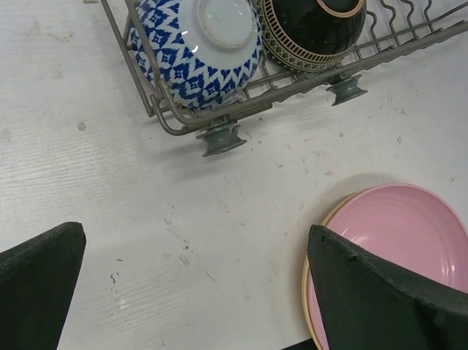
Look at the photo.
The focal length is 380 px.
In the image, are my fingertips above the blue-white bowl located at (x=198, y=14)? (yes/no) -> No
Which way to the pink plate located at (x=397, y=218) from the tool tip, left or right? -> Right
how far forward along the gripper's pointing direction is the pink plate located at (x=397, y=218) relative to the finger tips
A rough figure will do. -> 15 cm
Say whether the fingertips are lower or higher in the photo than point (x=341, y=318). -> Higher
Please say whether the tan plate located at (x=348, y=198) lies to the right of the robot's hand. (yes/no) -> Yes
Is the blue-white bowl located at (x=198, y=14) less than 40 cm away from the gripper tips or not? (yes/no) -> Yes
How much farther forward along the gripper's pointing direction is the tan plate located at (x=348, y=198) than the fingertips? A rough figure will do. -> 14 cm
